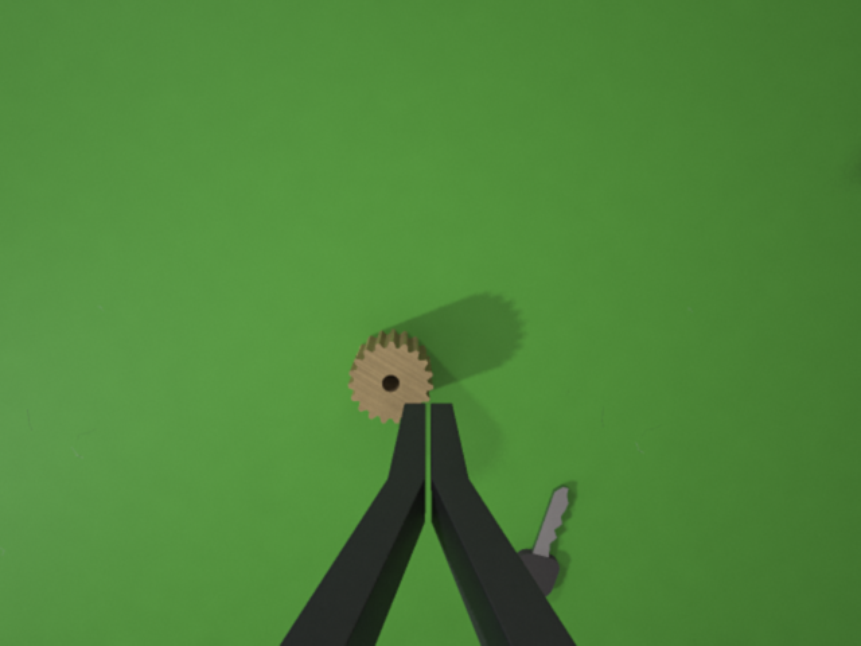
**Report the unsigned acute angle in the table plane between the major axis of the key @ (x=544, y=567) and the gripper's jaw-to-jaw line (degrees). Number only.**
74

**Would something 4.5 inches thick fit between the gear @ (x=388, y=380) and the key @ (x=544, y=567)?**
no

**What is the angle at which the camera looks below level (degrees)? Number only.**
79

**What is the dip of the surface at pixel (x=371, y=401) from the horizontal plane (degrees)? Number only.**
0

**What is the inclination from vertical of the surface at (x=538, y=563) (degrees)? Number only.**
89

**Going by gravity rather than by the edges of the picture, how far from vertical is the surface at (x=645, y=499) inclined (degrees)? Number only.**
90

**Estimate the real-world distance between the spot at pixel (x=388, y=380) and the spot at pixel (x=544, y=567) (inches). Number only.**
4.2

